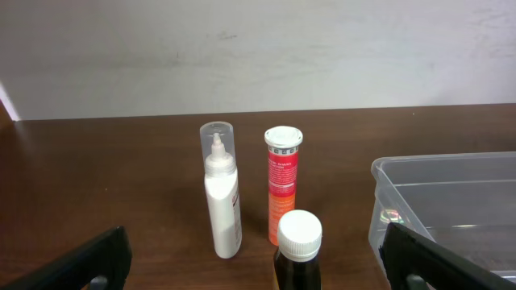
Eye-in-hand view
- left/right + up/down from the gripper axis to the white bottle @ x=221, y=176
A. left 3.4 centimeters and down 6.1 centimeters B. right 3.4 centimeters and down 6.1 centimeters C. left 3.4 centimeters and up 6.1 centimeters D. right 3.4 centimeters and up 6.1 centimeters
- A. left 3.4 centimeters and down 6.1 centimeters
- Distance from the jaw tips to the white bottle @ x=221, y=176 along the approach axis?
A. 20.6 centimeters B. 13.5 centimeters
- B. 13.5 centimeters
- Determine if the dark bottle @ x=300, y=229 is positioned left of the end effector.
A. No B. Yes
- A. No
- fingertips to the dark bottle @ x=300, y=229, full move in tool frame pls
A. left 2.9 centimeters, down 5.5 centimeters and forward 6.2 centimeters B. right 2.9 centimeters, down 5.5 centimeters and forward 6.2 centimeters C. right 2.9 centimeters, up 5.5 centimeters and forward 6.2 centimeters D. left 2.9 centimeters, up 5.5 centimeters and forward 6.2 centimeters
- B. right 2.9 centimeters, down 5.5 centimeters and forward 6.2 centimeters
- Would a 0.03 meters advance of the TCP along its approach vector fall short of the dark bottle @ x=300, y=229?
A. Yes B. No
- A. Yes
